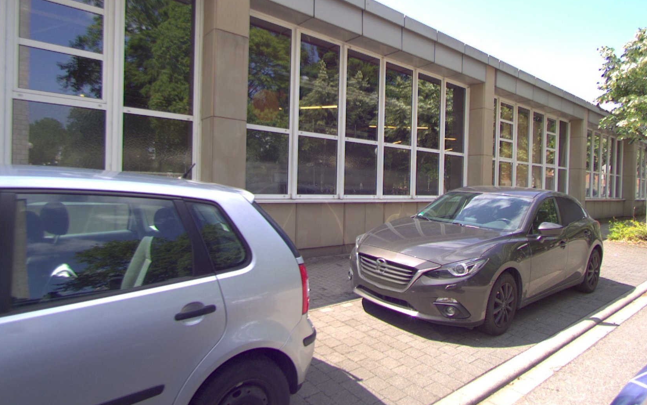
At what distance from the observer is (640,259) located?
8251 mm

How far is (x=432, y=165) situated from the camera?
10.00 metres

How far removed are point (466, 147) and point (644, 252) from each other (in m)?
4.78

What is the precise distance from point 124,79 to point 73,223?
3891 millimetres

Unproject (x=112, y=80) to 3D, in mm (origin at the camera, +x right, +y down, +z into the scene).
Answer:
(-2859, -1598, 5274)

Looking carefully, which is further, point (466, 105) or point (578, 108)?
point (578, 108)

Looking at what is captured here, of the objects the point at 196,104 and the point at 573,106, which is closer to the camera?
the point at 196,104

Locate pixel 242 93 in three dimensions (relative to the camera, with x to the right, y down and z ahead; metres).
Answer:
(-1.24, -1.61, 5.93)

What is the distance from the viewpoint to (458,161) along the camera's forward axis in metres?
11.0

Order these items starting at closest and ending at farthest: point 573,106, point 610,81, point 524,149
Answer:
point 610,81, point 524,149, point 573,106

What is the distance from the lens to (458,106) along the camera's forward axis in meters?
11.1

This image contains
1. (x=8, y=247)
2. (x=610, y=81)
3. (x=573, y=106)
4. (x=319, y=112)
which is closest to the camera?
(x=8, y=247)

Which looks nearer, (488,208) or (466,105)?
(488,208)

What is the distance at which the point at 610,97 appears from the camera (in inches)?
403

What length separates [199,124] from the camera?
237 inches

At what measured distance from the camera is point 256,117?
11.2 m

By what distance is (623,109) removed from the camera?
32.9 ft

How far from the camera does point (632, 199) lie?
20117 millimetres

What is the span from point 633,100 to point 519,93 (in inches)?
121

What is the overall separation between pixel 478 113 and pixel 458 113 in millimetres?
689

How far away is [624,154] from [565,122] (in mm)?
7639

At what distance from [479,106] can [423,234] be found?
7648mm

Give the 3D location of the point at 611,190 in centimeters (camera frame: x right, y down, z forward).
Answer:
(1418, -57, 1883)
